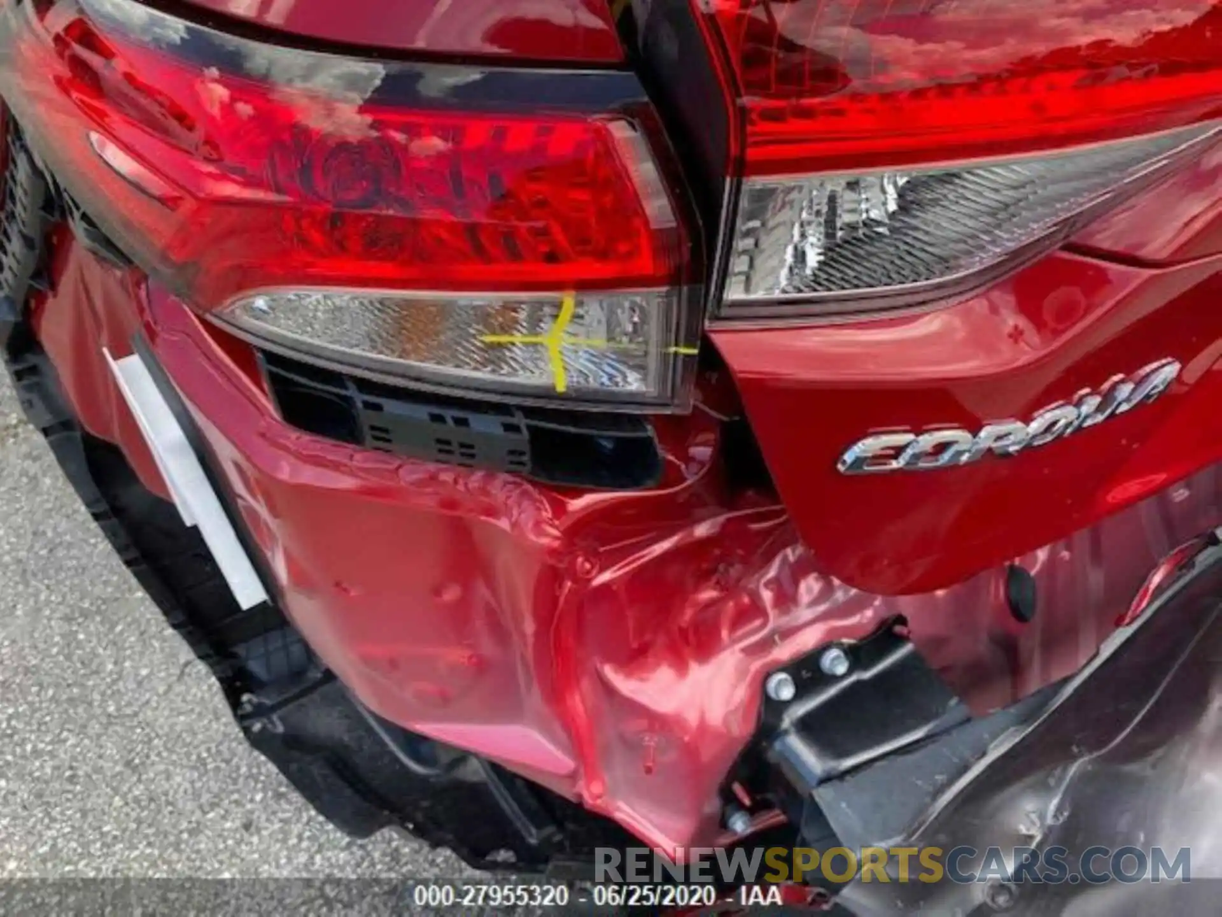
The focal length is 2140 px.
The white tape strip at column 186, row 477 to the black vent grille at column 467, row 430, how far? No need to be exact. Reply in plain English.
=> distance from the white tape strip at column 186, row 477 to the black vent grille at column 467, row 430 is roughly 10 inches
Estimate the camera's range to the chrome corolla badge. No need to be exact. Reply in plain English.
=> The chrome corolla badge sits 42 inches from the camera.
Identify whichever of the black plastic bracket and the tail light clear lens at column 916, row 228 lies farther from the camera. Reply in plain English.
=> Of the two, the black plastic bracket and the tail light clear lens at column 916, row 228, the farther is the black plastic bracket.
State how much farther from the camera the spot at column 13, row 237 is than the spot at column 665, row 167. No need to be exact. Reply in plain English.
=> The distance from the camera to the spot at column 13, row 237 exceeds that to the spot at column 665, row 167 by 15 inches.
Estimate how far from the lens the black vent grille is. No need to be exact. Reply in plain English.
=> The black vent grille lies at roughly 44 inches from the camera.
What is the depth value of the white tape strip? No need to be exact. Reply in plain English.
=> Along the camera's viewing axis, the white tape strip is 50 inches out.
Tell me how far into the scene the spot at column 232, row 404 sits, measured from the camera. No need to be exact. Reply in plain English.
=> The spot at column 232, row 404 has a depth from the camera of 47 inches.
